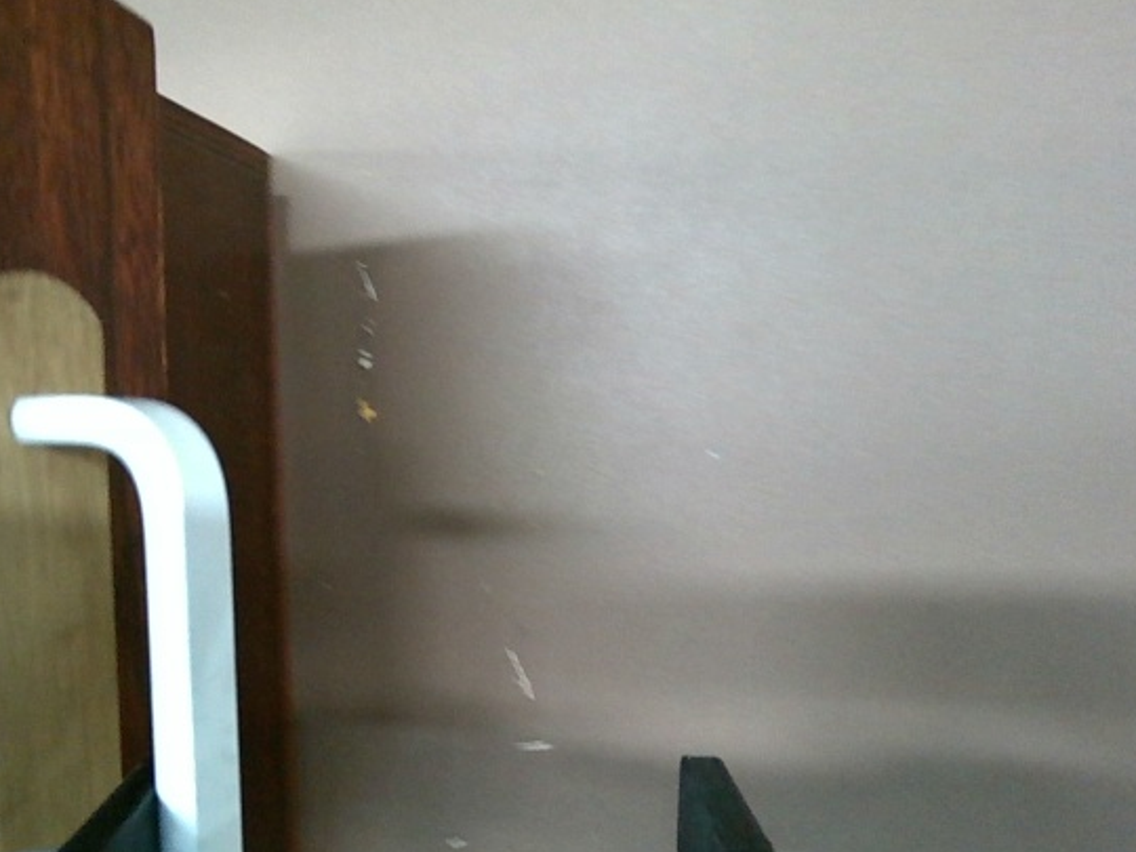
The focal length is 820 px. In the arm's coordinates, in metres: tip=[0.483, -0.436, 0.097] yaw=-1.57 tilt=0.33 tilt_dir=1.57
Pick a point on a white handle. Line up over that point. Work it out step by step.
White handle: at (160, 447)
Where the gripper would land: (566, 628)
Offset right in the image ≈ -0.028 m
Offset up in the image ≈ 0.069 m
Image right, in the arm's axes = (cos(yaw), sin(yaw)) = (cos(-1.57), sin(-1.57)) = (0.001, -1.000)
Image up, in the arm's axes = (-sin(yaw), cos(yaw)) = (1.000, 0.001)
Move = offset right * image right + offset up * image up = -0.028 * (0.001, -1.000) + 0.069 * (1.000, 0.001) = (0.069, 0.028) m
Target = tip + move = (0.483, -0.436) + (0.069, 0.028) = (0.552, -0.408) m
Length of the move = sqrt(0.069^2 + 0.028^2) = 0.074 m
Lined up before the move (within 0.02 m)? 0.074 >= 0.02, so no
